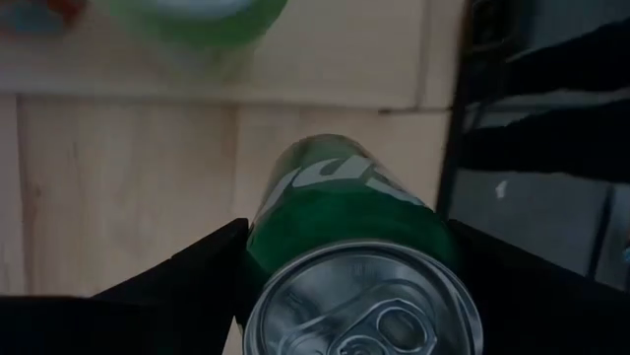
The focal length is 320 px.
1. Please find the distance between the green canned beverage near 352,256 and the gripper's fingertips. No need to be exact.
About 4 centimetres.
